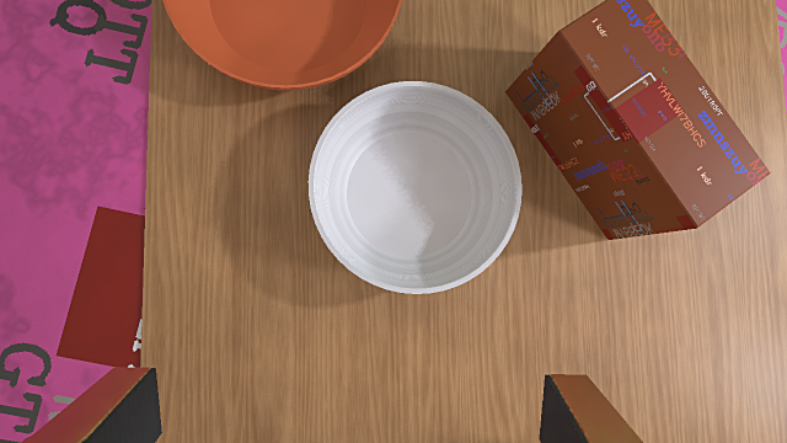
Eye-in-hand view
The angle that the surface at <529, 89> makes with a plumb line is 0°.
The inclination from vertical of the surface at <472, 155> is 48°.
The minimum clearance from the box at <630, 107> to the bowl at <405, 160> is 0.032m.
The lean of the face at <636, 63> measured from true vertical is 90°.
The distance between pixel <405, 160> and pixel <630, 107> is 0.129m.
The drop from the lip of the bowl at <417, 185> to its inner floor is 0.032m.
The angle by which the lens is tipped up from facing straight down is 8°.
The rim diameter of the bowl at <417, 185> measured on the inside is 0.114m.
